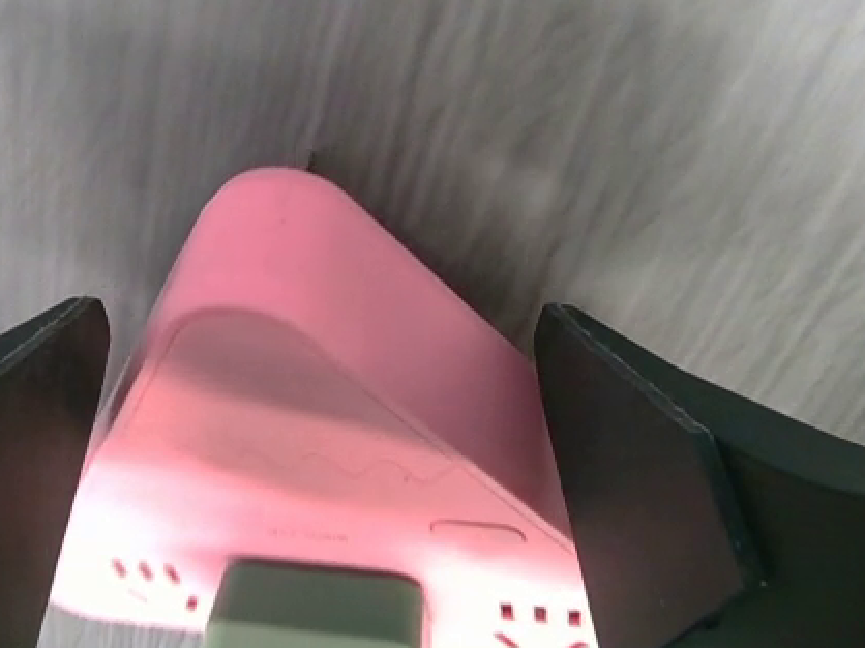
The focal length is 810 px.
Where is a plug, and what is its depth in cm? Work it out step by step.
Pixel: (299, 638)
Edges: (203, 640), (419, 640)
Apparent span = 419 - 203 = 216 px
Actual span ≈ 3.9 cm
Depth = focal length × actual span / apparent span = 810 × 3.9 / 216 = 14.6 cm
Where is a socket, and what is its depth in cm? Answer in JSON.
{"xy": [330, 328], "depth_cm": 12.1}
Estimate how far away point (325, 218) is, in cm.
13.4
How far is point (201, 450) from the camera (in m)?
0.14
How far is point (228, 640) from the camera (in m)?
0.15
